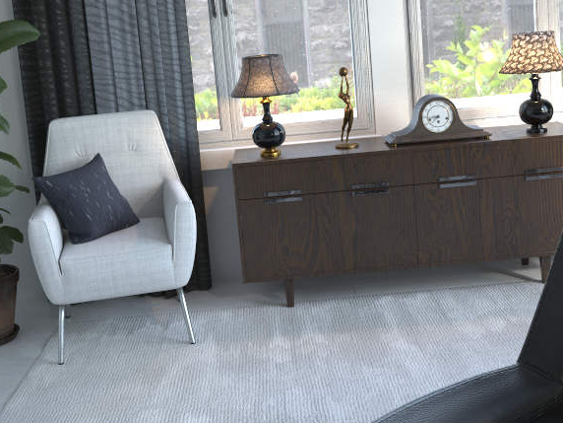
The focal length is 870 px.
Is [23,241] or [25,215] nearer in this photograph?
[23,241]

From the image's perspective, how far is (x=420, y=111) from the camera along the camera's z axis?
3.42m

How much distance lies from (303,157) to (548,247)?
1043mm

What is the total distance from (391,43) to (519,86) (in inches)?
23.9

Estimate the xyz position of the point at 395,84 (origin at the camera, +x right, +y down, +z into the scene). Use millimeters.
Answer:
(500, -558, 3802)

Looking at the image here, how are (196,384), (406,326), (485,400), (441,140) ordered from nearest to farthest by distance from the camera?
(485,400) → (196,384) → (406,326) → (441,140)

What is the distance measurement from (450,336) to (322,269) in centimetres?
61

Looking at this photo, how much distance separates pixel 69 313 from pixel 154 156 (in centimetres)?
74

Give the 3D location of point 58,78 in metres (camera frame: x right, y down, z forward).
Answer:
(-0.94, -0.56, 3.65)

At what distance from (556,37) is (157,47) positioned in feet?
5.67

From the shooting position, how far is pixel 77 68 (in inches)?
144

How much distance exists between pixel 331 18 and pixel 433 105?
66 cm

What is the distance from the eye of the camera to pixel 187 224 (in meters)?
3.15

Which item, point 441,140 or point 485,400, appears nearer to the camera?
point 485,400

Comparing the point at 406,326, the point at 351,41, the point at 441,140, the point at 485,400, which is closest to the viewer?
the point at 485,400

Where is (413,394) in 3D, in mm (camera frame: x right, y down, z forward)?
(397, 547, 2642)

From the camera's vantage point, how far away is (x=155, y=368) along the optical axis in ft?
9.97

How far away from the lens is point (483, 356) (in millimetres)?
2877

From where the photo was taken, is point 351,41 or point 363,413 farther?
point 351,41

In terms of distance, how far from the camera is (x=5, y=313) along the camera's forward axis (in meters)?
3.40

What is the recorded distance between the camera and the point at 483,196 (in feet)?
11.2

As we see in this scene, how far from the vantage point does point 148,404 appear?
2752mm

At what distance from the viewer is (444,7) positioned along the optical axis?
3.76m
